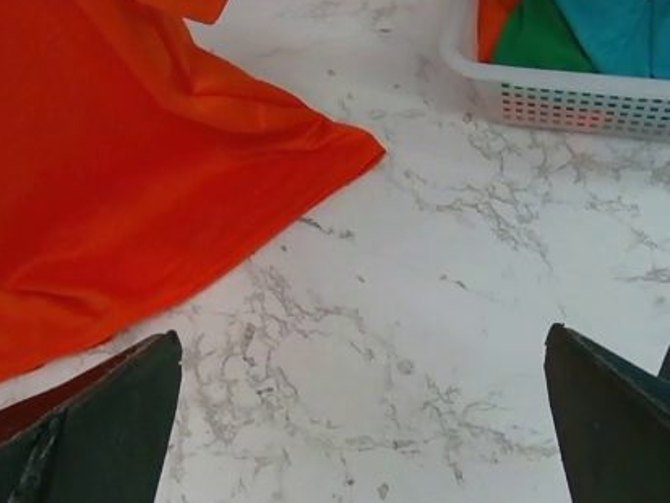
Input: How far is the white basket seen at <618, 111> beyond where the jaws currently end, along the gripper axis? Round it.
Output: 33 cm along the approach axis.
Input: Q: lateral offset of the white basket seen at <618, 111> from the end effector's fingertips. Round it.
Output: It's 20 cm right.
